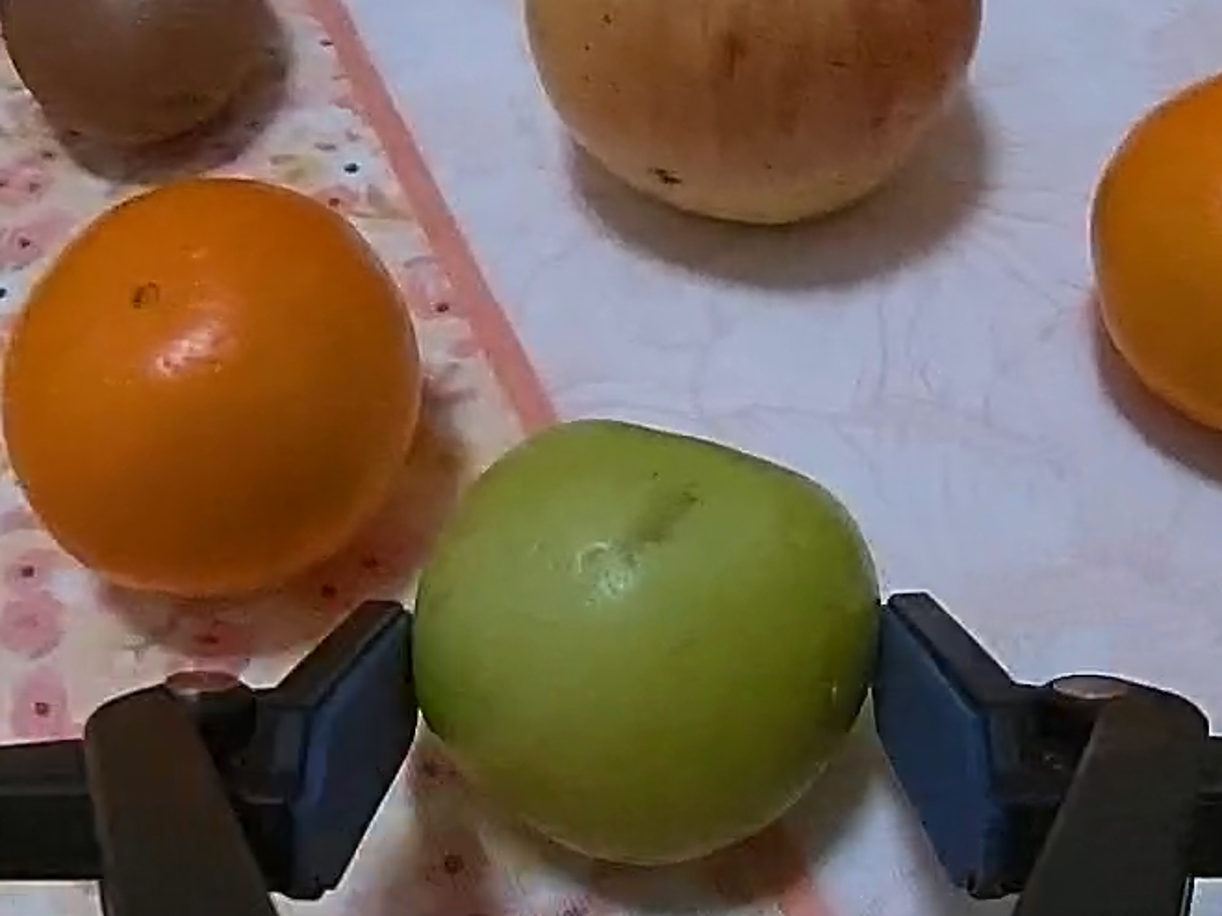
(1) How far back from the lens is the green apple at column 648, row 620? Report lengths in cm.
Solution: 13.4cm.
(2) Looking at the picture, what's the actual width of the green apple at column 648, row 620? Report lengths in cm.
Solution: 4.8cm.
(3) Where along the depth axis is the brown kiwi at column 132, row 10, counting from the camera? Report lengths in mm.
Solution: 238mm.
